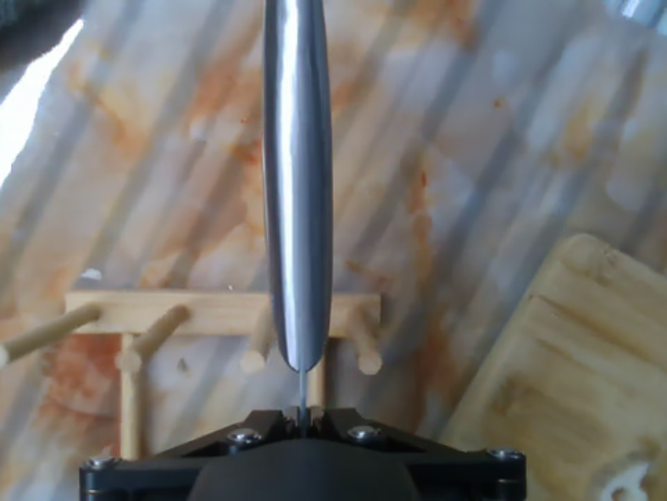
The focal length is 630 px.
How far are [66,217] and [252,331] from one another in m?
0.112

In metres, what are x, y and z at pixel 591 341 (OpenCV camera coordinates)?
(0.127, 0.045, 0.316)

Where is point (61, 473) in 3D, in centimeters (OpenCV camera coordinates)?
(-14.2, 11.7, 32.7)

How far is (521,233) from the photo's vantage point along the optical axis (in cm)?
32.8

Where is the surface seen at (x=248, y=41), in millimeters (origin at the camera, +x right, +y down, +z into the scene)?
(-43, -105, 314)

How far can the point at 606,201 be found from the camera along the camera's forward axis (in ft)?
1.076

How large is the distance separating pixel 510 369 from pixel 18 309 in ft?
0.824

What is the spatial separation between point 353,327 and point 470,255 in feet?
0.251

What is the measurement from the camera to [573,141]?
32.5 cm

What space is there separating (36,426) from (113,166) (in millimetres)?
141

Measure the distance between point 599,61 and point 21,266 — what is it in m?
0.312

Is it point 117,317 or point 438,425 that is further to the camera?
point 438,425

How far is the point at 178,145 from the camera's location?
317 mm

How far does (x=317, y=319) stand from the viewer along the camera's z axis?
0.505ft

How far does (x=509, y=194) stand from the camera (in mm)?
326

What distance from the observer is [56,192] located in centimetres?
31.6

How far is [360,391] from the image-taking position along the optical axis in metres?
0.331

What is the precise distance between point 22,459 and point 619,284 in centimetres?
31.6

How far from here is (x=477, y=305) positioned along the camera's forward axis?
1.082 ft
